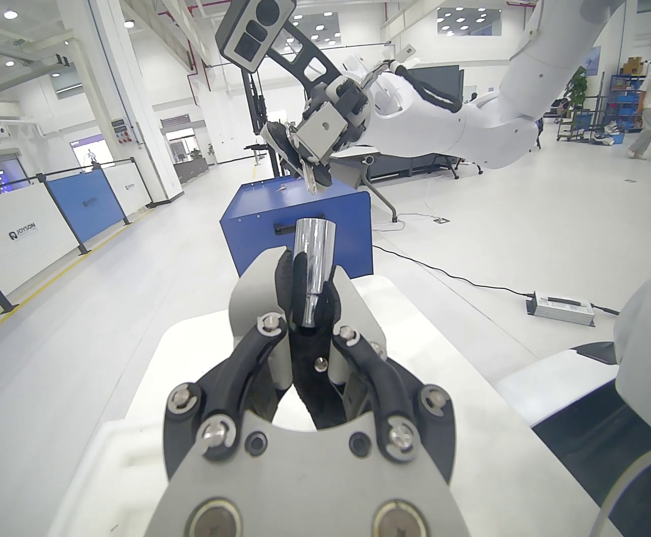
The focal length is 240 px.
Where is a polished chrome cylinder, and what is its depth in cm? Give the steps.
Pixel: (315, 234)
Edge pixels: (308, 327), (316, 218)
Span in the image = sqrt((316 - 308)**2 + (327 - 218)**2) = 109 px
True span ~ 5.3 cm
Depth = focal length * true span / span in the image = 240 * 5.3 / 109 = 11.7 cm
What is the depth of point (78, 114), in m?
4.641
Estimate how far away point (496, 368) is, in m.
1.024
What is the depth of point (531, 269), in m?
1.574
